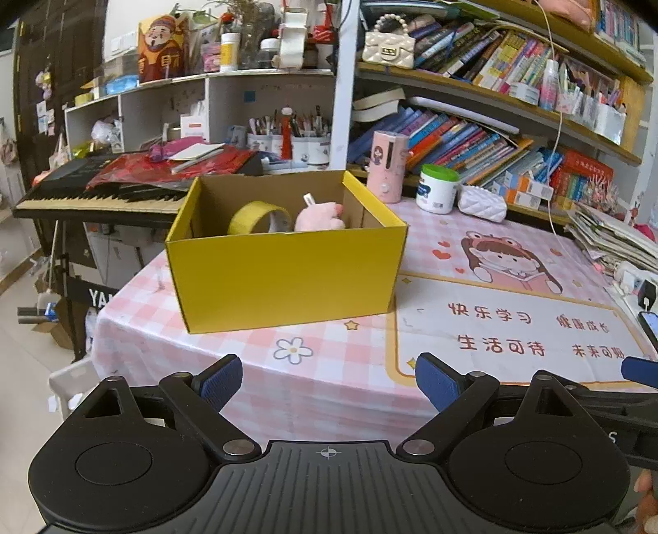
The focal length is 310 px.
How far from the camera would you say point (325, 362) is (millimetres)?
About 312 mm.
Compared with point (160, 325), is point (469, 170) farther from the camera?
Yes.
closer to camera: point (277, 254) or point (403, 65)?
Point (277, 254).
Identify whichever of point (248, 354) and point (360, 127) lies farther from the camera.
Point (360, 127).
